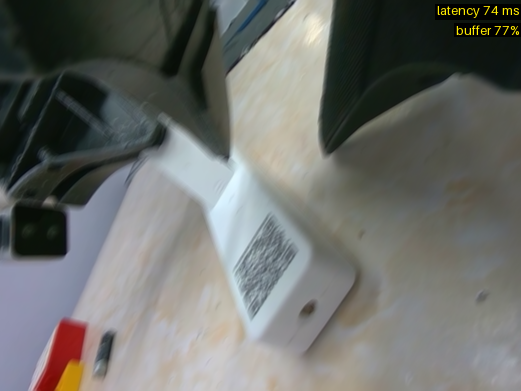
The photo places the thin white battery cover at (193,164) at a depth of 18.5 centimetres.
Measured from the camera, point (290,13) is 29.3 centimetres away.
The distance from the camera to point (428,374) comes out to 7.8 centimetres.
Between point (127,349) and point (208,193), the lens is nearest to point (208,193).
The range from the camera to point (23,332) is 64.1 centimetres.
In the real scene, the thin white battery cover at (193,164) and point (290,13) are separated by 18.1 centimetres, point to point.
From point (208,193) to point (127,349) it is 17.0 centimetres.
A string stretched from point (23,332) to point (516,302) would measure 77.3 centimetres.
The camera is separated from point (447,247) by 8.7 centimetres.
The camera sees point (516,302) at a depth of 6.9 centimetres.
